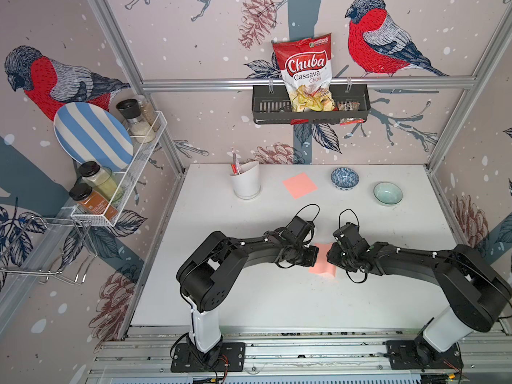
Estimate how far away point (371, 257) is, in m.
0.658
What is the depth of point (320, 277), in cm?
90.3
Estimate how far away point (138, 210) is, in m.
0.977
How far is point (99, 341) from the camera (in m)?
0.775
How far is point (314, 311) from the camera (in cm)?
83.1
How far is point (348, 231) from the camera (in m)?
0.736
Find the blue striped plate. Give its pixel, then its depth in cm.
(105, 141), 75.2 cm
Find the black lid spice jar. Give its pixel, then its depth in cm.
(142, 131), 84.9 cm
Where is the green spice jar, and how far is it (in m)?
(101, 180), 0.656 m
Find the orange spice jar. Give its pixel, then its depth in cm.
(96, 203), 63.4 cm
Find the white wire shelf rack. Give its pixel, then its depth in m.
(105, 205), 0.645 m
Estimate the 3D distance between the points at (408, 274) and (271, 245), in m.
0.318
